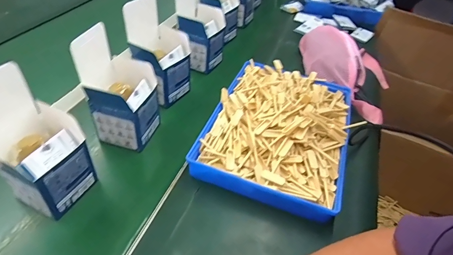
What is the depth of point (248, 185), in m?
0.512
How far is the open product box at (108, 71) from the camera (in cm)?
48.9
